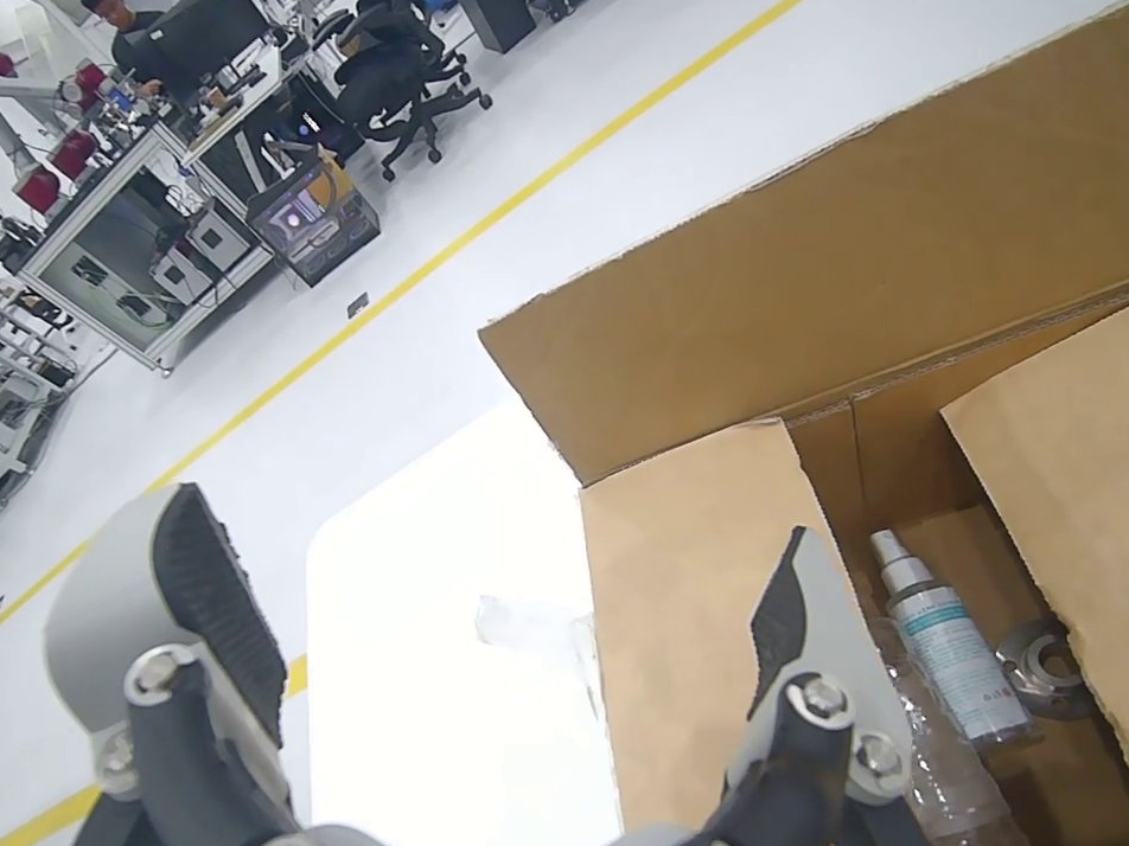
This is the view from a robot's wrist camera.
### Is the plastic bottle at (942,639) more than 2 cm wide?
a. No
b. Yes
b

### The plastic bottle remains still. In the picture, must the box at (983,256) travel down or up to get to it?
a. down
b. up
a

